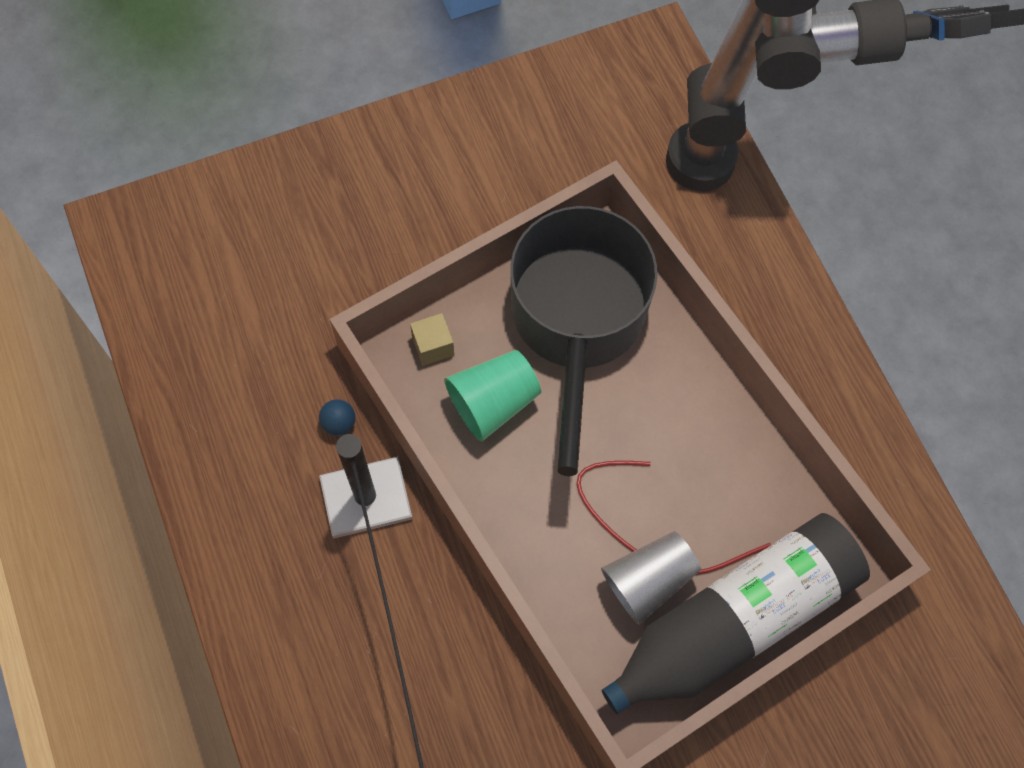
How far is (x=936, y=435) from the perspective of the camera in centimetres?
242.7

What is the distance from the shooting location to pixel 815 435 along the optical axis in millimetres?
1398

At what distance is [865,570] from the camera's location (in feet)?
4.41

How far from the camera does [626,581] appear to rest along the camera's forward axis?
4.375 ft

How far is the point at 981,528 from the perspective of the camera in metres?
2.36

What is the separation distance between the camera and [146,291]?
1.53m

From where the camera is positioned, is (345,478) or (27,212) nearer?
(345,478)

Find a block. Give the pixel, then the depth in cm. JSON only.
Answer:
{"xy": [432, 339], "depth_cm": 146.9}

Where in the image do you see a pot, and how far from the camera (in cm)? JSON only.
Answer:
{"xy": [580, 294], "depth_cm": 153.4}

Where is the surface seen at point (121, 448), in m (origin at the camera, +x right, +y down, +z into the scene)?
(-0.556, 0.092, 1.785)

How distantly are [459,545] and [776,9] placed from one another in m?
0.67

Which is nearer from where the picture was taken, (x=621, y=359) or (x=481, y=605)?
(x=481, y=605)

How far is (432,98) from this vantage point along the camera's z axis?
1.64m

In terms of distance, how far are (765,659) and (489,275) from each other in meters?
0.56

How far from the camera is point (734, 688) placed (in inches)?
50.96

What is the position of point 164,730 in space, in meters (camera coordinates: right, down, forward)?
(-0.382, 0.381, 1.376)

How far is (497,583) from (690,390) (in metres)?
0.34

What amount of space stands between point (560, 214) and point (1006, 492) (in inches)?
52.40
